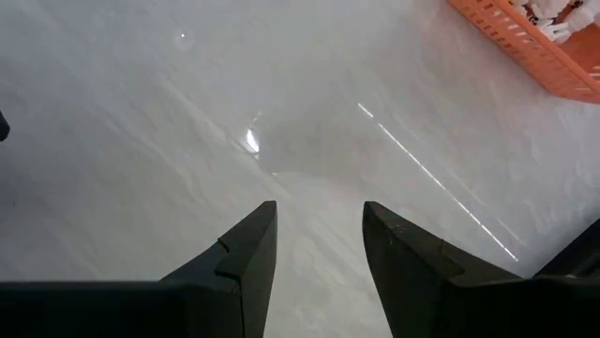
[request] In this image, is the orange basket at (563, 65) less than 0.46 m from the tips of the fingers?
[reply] Yes
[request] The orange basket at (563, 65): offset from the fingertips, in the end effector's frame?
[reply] Right by 0.156 m / up by 0.049 m / forward by 0.105 m
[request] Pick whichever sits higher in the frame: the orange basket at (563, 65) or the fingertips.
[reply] The orange basket at (563, 65)
